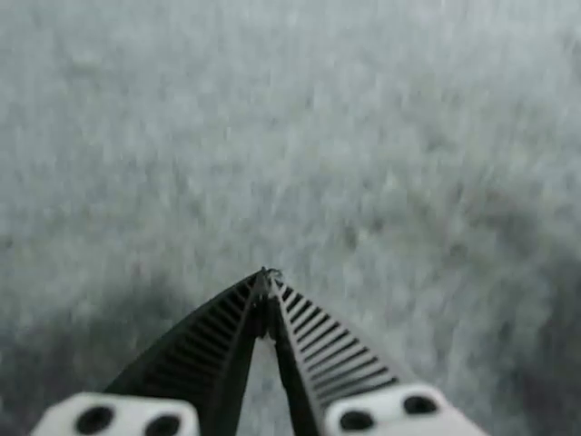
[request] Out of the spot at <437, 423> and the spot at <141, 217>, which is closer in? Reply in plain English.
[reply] The nearer one is the spot at <437, 423>.
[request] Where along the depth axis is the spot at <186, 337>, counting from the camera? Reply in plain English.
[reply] Looks like 9.8 cm.
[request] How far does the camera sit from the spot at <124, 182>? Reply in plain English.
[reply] Its depth is about 20.8 cm.
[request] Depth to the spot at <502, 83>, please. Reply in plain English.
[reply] Somewhere near 25.9 cm.
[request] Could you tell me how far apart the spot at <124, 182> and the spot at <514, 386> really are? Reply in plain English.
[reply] It comes to 19.8 cm.
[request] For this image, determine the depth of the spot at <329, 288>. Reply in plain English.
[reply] Around 18.2 cm.
